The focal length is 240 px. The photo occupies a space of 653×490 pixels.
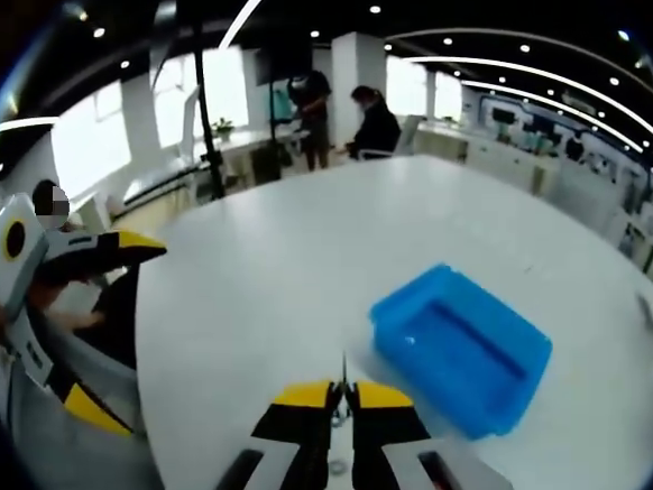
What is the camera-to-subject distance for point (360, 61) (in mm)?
2785

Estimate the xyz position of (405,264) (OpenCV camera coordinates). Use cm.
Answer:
(12.0, 2.8, 34.8)

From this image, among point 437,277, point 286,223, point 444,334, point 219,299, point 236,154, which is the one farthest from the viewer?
point 236,154

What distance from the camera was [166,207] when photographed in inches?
101.97

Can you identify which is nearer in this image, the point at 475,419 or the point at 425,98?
the point at 475,419

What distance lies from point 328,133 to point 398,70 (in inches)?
121.25

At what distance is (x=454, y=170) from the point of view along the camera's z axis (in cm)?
81.4

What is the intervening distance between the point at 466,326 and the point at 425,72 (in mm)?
5993

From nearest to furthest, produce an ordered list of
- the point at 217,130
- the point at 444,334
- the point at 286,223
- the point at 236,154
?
the point at 444,334
the point at 286,223
the point at 236,154
the point at 217,130

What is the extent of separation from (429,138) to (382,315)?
3.494 meters

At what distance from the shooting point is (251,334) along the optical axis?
256mm

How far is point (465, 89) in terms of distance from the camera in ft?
14.104

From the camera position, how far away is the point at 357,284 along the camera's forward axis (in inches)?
12.53

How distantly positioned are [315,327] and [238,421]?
0.449 feet

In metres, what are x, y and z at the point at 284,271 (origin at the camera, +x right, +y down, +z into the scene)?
(-0.063, 0.040, 0.349)

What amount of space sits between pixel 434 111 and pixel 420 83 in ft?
2.692

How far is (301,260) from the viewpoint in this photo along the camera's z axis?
0.371 metres

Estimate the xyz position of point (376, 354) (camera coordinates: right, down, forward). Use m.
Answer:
(0.051, 0.114, 0.225)

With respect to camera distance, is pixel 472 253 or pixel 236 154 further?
pixel 236 154

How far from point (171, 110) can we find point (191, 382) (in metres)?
3.789

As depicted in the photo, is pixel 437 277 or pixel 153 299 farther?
pixel 153 299

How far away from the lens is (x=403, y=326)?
250 mm

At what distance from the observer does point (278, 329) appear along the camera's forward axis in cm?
26.2
